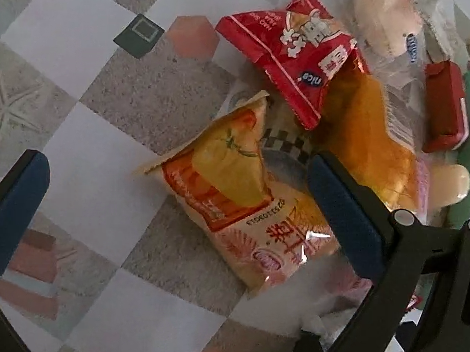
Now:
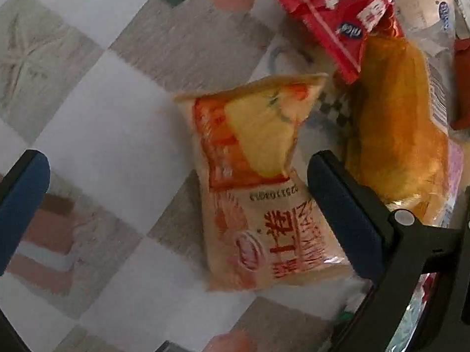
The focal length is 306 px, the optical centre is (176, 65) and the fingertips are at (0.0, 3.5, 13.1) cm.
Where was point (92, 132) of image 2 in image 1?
[68, 176]
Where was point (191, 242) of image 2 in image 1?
[161, 273]
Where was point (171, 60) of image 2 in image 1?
[137, 109]
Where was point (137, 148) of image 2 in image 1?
[109, 191]
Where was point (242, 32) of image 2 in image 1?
[204, 79]
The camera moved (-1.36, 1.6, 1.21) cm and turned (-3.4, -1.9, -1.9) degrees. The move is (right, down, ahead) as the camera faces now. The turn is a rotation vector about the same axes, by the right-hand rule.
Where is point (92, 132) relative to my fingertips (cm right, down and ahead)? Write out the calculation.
Match in image 1: (68, 176)
Lens distortion: too large to triangulate
Depth ≈ 13.6 cm
Right of the camera ≈ -3.9 cm
Down from the camera ≈ 3.1 cm
From the fingertips = (right, down, depth) − fingertips = (-3.9, 3.1, 13.6) − (0.0, 3.5, 13.1) = (-3.9, -0.4, 0.5) cm
Between the fingers? maybe
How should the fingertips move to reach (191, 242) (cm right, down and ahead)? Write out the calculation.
Match in image 1: (161, 273)
Lens distortion: too large to triangulate
Depth ≈ 12.4 cm
Right of the camera ≈ 0.7 cm
Down from the camera ≈ 8.2 cm
From the fingertips = (right, down, depth) − fingertips = (0.7, 8.2, 12.4) − (0.0, 3.5, 13.1) = (0.7, 4.7, -0.7) cm
Between the fingers? no
